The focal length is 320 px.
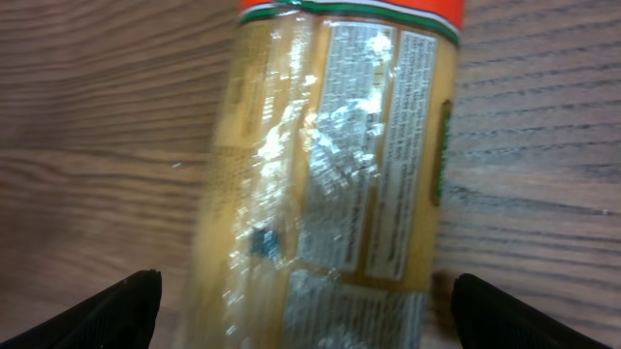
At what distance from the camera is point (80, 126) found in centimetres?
17.0

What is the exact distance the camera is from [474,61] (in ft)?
0.39

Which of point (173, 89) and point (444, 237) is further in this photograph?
point (173, 89)

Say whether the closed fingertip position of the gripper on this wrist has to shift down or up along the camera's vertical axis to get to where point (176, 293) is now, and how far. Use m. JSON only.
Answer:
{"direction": "down", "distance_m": 0.020}

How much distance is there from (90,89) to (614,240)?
0.786 feet

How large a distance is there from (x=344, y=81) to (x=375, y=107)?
12 millimetres

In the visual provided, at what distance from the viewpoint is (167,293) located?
143 millimetres

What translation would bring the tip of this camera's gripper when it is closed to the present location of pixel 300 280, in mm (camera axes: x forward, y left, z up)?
(-1, 2, 3)

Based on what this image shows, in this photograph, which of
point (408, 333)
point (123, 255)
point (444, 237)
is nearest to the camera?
point (408, 333)

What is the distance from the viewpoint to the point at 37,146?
0.18 m

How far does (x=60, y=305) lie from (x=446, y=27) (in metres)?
0.21

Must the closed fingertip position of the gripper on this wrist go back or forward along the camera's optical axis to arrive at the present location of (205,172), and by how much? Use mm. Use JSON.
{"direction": "forward", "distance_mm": 50}

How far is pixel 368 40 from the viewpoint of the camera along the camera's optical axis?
0.09m

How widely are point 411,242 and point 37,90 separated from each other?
220 mm

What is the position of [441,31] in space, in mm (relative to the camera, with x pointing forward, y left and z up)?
(99, -43, 45)

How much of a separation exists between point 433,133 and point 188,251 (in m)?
0.11

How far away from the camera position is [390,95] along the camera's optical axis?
9.3cm

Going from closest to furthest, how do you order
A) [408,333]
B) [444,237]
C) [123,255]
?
[408,333]
[444,237]
[123,255]

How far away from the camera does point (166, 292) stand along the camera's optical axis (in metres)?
0.14

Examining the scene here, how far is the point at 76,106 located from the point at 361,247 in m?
0.17

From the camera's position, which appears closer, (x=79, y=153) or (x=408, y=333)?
(x=408, y=333)

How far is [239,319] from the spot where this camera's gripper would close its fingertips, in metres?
0.02

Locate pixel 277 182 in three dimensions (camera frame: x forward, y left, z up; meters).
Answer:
(0.099, 0.010, -0.003)

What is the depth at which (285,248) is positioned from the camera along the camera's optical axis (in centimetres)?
9.6

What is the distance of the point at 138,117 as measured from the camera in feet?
0.53

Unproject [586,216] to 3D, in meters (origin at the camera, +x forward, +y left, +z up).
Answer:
(0.104, -0.093, -0.015)
